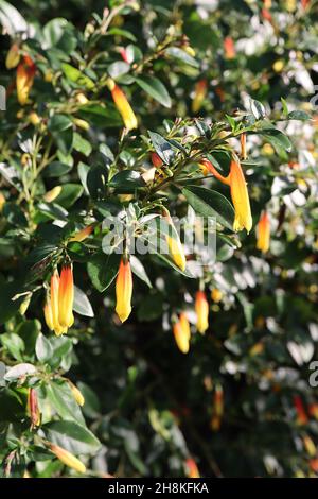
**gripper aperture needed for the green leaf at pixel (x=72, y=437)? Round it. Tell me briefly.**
Looks like 1 centimeter.

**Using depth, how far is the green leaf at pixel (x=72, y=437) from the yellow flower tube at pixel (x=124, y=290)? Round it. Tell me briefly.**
Roughly 7 centimeters.

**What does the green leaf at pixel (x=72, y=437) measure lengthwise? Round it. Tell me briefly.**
Approximately 2 centimeters.

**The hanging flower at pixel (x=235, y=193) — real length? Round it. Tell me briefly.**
Estimated 3 centimeters.

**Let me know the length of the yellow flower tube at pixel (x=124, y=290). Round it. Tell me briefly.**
Approximately 2 centimeters.

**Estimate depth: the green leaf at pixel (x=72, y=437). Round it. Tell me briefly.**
Maybe 40 centimeters.

